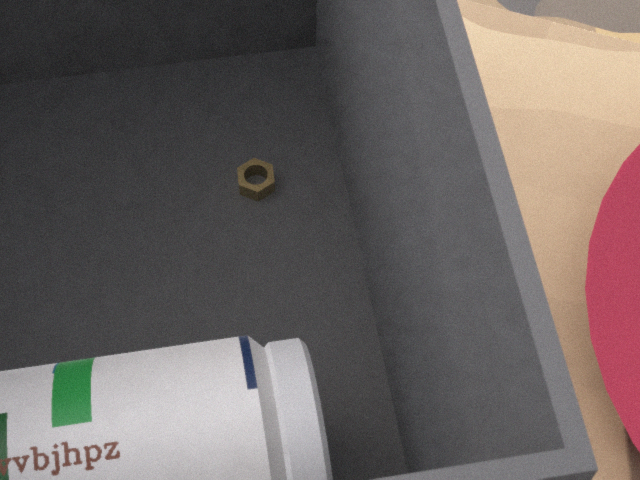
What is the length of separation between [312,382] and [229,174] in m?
0.166

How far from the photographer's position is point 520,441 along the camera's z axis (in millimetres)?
272

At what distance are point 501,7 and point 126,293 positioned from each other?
991mm

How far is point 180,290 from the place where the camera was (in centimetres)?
49.7

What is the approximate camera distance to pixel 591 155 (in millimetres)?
540

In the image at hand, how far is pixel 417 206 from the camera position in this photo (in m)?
0.360

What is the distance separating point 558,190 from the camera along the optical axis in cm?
53.0

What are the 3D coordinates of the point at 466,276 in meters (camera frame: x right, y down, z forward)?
(0.039, 0.010, 0.305)

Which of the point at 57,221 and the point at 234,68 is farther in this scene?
the point at 234,68

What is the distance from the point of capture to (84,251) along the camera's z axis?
1.660ft

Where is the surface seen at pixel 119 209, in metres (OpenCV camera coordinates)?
(-0.090, -0.014, 0.517)

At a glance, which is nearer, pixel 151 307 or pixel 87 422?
pixel 87 422

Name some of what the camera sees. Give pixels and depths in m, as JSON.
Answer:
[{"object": "nut", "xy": [253, 170], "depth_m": 0.524}]

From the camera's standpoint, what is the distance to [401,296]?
0.414 meters

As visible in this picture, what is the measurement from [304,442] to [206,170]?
0.188 metres

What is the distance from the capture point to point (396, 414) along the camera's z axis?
0.466 meters

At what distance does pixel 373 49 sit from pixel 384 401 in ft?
0.495

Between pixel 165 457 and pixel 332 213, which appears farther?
pixel 332 213
